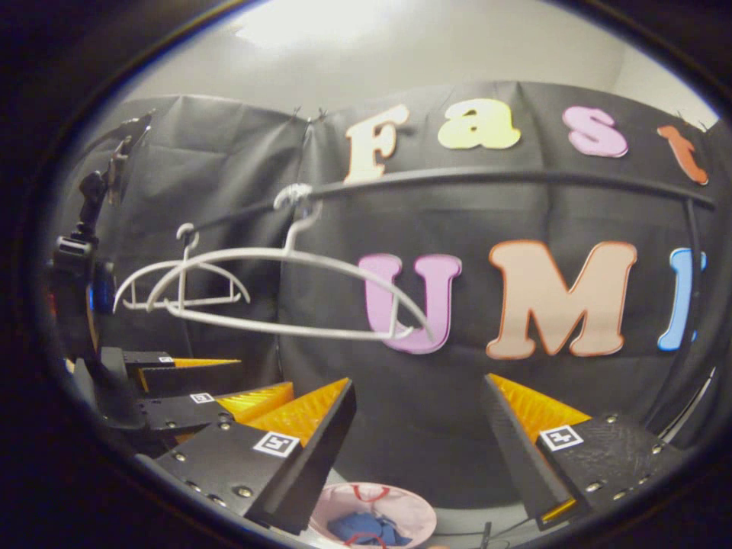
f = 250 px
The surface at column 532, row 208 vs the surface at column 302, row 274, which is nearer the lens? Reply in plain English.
Comparing the surface at column 532, row 208 and the surface at column 302, row 274, the smaller distance from the camera belongs to the surface at column 532, row 208.
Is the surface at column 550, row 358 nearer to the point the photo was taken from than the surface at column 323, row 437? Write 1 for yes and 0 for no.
0
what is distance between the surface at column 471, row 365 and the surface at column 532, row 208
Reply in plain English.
The distance separating the surface at column 471, row 365 and the surface at column 532, row 208 is roughly 18.4 inches.
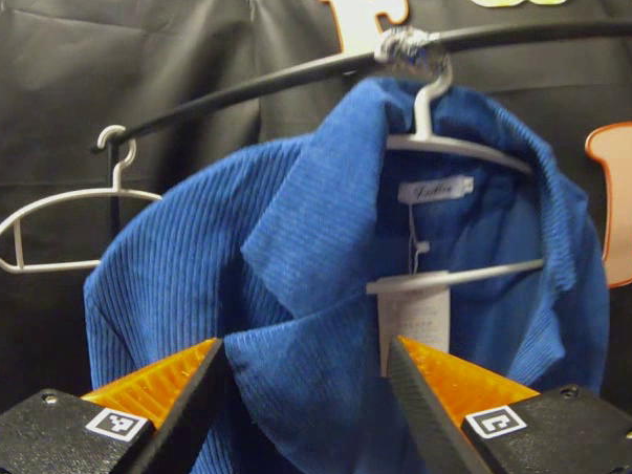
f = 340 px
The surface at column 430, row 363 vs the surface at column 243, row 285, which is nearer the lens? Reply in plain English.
Comparing the surface at column 430, row 363 and the surface at column 243, row 285, the smaller distance from the camera belongs to the surface at column 430, row 363.
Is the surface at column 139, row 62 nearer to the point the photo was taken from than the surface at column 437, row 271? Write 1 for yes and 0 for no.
0
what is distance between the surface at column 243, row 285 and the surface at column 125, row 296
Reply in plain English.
The distance separating the surface at column 243, row 285 and the surface at column 125, row 296 is roughly 2.4 inches.
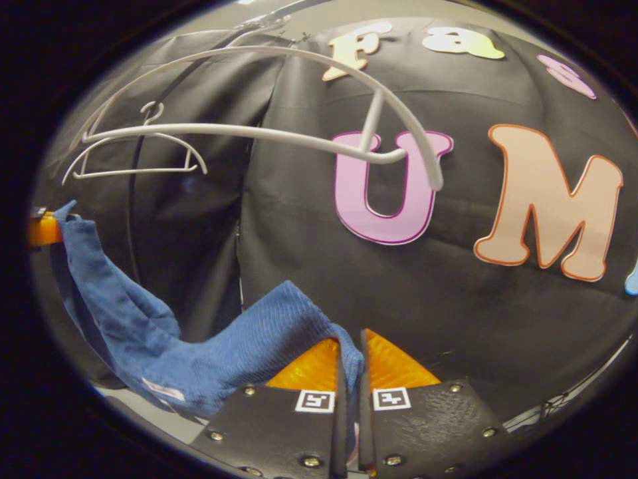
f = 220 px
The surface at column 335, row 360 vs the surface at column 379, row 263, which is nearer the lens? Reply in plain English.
Comparing the surface at column 335, row 360 and the surface at column 379, row 263, the smaller distance from the camera belongs to the surface at column 335, row 360.
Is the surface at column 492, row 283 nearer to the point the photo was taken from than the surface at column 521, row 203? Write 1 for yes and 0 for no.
0
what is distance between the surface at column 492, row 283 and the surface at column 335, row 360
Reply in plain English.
The distance separating the surface at column 492, row 283 and the surface at column 335, row 360 is roughly 15.6 inches.
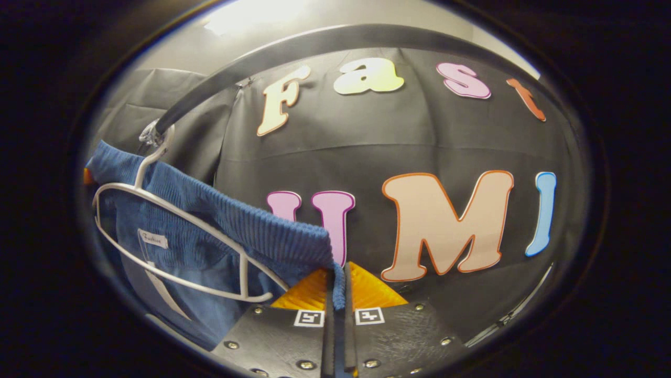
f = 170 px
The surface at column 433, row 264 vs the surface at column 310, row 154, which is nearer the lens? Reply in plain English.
Comparing the surface at column 433, row 264 and the surface at column 310, row 154, the smaller distance from the camera belongs to the surface at column 433, row 264.
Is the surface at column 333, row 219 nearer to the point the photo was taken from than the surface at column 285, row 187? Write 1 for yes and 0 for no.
1
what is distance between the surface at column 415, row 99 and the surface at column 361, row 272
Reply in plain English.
The distance separating the surface at column 415, row 99 and the surface at column 361, row 272 is roughly 20.5 inches.
